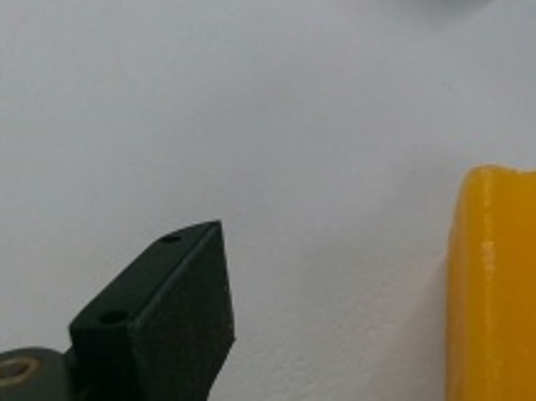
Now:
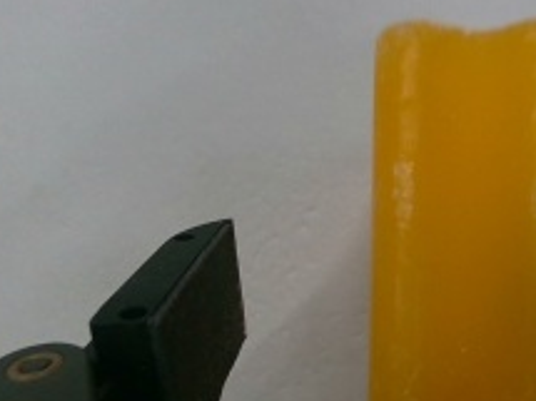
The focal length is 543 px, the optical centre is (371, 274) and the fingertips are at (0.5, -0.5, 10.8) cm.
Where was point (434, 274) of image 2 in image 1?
[506, 308]
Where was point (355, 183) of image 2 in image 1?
[419, 268]
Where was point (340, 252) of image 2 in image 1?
[408, 316]
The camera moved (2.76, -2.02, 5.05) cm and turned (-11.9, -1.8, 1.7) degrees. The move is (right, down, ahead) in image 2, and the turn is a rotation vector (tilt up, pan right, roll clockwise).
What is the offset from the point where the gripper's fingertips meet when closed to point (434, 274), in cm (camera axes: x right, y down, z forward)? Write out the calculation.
Match in image 1: (506, 308)
Lens distortion: small
Corrected for the turn = (506, 308) rotated by (11.9, 1.8, -1.7) degrees = (525, 190)
Shift in x = 525 − 434 = 91 px
Pixels from centre = 525 − 371 = 154 px
Depth = (focal length × move right − pixels from centre × move ahead) / shift = (543 × 2.76 − 154 × 5.05) / 91 = (1498.68 − 777.7) / 91 = 720.98 / 91 = 7.9 cm
Right of the camera = (x − centre x) × depth / focal length = (434 − 371) × 7.9 / 543 = 0.9 cm
Down from the camera = (y − centre y) × depth / focal length = (274 − 274) × 7.9 / 543 = 0.0 cm
From the fingertips = (right, down, depth) − fingertips = (0.9, 0.0, 7.9) − (0.5, -0.5, 10.8) = (0.4, 0.5, -2.9) cm
Is that point where the fingertips would close? maybe
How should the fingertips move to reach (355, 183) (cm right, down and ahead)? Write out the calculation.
Match in image 1: (419, 268)
Lens distortion: small
Corrected for the turn = (419, 268) rotated by (11.9, 1.8, -1.7) degrees = (436, 151)
Shift in x = 436 − 355 = 81 px
Pixels from centre = 436 − 371 = 65 px
Depth = (focal length × move right − pixels from centre × move ahead) / shift = (543 × 2.76 − 65 × 5.05) / 81 = (1498.68 − 328.25) / 81 = 1170.43 / 81 = 14.4 cm
Right of the camera = (x − centre x) × depth / focal length = (355 − 371) × 14.4 / 543 = -0.4 cm
Down from the camera = (y − centre y) × depth / focal length = (183 − 274) × 14.4 / 543 = -2.4 cm
From the fingertips = (right, down, depth) − fingertips = (-0.4, -2.4, 14.4) − (0.5, -0.5, 10.8) = (-0.9, -1.9, 3.6) cm
Is that point where the fingertips would close? no
